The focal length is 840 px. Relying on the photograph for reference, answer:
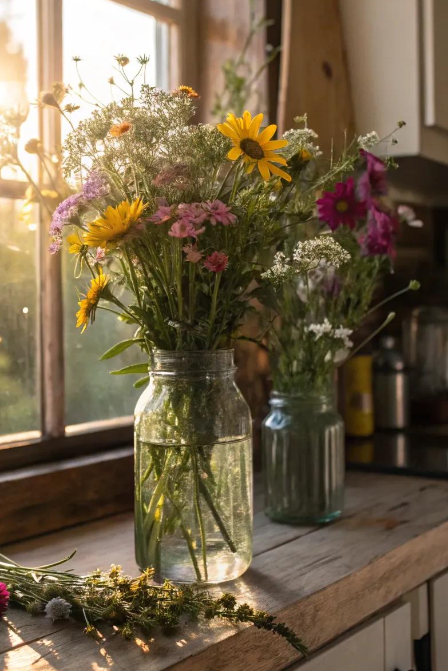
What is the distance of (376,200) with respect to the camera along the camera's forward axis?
3.89 feet

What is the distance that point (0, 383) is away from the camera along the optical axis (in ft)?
4.23

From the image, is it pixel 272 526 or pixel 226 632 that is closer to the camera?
pixel 226 632

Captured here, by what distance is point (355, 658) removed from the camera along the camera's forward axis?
1008mm

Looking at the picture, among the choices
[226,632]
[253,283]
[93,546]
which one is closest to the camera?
[226,632]

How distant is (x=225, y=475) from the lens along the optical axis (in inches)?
37.3

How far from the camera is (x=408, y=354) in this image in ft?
7.26

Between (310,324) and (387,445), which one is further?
(387,445)

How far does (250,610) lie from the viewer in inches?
32.4

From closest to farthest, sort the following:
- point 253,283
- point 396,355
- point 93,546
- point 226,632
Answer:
point 226,632, point 93,546, point 253,283, point 396,355

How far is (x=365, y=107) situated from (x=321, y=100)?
119 mm

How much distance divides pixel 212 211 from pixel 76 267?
0.23 m

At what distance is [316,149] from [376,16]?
0.87 m

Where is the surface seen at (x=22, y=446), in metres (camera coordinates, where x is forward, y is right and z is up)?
(1.29, -0.31, -0.17)

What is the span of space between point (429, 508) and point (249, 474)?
0.44 m

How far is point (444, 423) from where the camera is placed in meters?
2.12

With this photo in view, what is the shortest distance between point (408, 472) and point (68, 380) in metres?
0.65

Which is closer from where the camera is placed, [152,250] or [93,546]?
[152,250]

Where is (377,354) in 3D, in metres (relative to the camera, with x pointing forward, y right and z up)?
(2.02, 0.37, -0.05)

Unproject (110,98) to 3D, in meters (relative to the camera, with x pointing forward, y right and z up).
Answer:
(1.47, -0.20, 0.42)

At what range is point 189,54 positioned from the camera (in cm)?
168

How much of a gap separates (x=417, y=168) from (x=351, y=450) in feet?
2.31

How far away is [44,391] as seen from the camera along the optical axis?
136 centimetres
